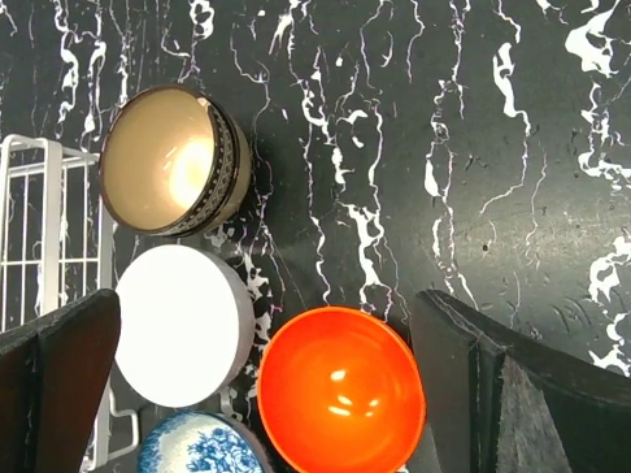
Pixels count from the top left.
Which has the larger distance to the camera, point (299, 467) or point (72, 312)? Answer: point (299, 467)
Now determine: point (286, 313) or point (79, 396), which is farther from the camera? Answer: point (286, 313)
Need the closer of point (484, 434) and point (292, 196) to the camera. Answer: point (484, 434)
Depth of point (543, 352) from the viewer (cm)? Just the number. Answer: 9.2
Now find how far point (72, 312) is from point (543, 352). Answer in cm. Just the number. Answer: 10.6
